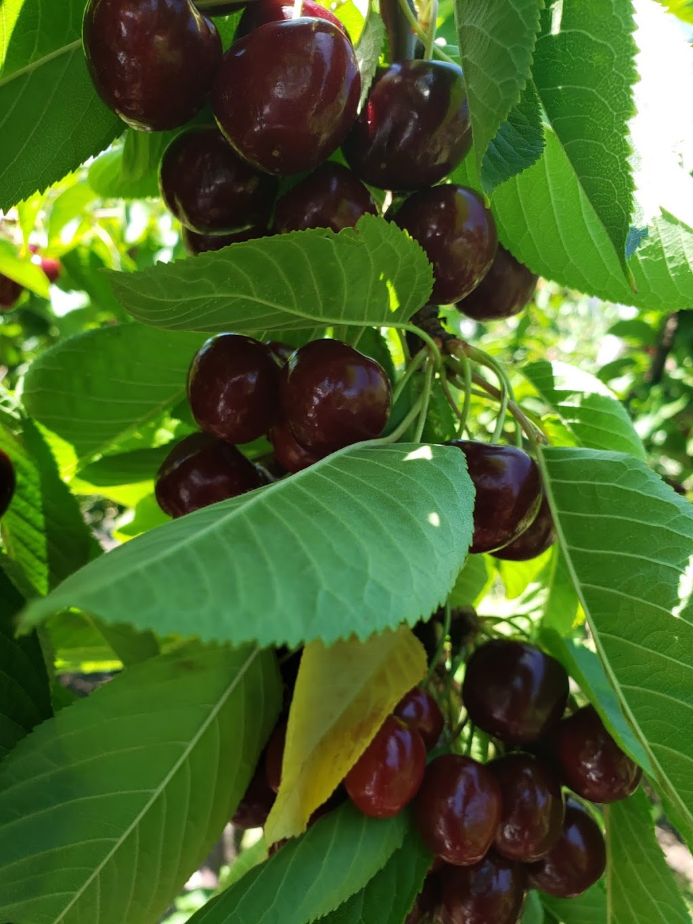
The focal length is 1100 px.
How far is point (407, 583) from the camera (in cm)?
17.4
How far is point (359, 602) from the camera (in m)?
0.166
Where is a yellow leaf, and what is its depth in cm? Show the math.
Pixel: (339, 717)
Opposite edges: (267, 841), (404, 627)
Size in pixels = √((404 - 267)² + (841 - 627)²) = 254 px
Physical size ≈ 5.2 cm
Distance = focal length · physical size / size in pixels = 1100 · 5.2 / 254 = 22.5 cm
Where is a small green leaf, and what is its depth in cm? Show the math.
Pixel: (285, 282)
Opposite edges: (118, 298), (429, 268)
Size in pixels = √((429 - 118)² + (298 - 268)²) = 312 px
Physical size ≈ 6.0 cm
Distance = focal length · physical size / size in pixels = 1100 · 6.0 / 312 = 21.2 cm
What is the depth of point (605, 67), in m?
0.199
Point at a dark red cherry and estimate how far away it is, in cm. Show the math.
Pixel: (287, 94)
Opposite edges: (248, 162), (328, 22)
Size in pixels = √((328 - 248)² + (162 - 22)²) = 161 px
Physical size ≈ 3.0 cm
Distance = focal length · physical size / size in pixels = 1100 · 3.0 / 161 = 20.5 cm
